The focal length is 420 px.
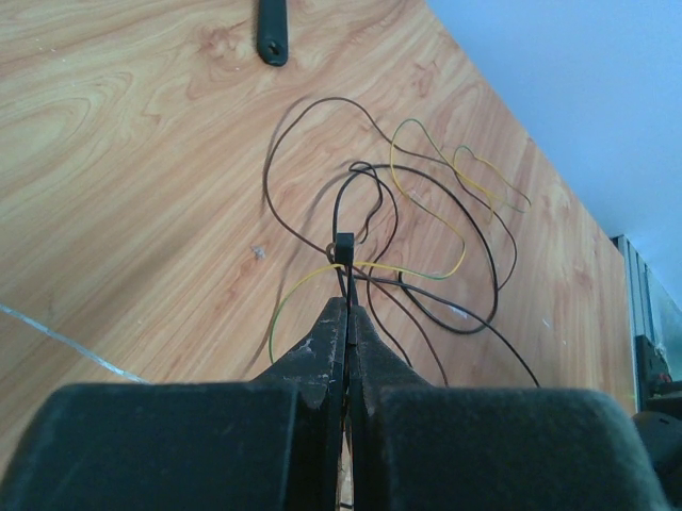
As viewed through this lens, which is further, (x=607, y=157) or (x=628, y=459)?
(x=607, y=157)

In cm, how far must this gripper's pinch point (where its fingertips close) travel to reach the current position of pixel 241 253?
10.1

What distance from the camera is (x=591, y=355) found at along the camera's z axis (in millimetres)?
455

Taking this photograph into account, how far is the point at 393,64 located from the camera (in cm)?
41.9

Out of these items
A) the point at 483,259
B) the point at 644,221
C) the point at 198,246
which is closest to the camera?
the point at 198,246

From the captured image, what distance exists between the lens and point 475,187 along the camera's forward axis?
430 mm

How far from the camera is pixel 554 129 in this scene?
636 mm

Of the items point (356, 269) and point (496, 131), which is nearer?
point (356, 269)

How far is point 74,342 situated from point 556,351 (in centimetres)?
40.3

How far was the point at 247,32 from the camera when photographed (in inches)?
11.76

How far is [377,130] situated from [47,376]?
28.9 cm

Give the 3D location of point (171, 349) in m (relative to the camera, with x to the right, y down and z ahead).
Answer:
(-0.080, 0.041, 0.188)

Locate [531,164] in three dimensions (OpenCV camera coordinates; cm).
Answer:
(24.6, -12.7, 55.4)

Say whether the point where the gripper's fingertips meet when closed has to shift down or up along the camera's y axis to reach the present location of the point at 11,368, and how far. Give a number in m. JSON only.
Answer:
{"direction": "down", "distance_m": 0.022}

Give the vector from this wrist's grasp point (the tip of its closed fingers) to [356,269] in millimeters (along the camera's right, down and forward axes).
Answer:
(7, -12, 127)

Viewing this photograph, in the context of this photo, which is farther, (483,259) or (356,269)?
(483,259)

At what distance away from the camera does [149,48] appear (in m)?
0.241

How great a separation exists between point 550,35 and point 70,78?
587 mm

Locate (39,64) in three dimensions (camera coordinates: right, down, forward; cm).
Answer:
(-14.8, -9.4, 19.8)

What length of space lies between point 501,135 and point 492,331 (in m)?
0.290

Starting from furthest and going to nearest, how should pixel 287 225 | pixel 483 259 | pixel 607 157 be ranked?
pixel 607 157 → pixel 483 259 → pixel 287 225

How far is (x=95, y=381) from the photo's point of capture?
17.1 cm

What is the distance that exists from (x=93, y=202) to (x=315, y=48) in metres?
0.233

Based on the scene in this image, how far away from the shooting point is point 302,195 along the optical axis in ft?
0.896

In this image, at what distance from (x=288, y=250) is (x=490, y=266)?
0.724 ft

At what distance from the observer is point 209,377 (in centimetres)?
19.4

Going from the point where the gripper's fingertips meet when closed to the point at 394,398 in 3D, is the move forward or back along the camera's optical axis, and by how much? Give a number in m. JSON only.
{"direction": "back", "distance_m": 0.116}
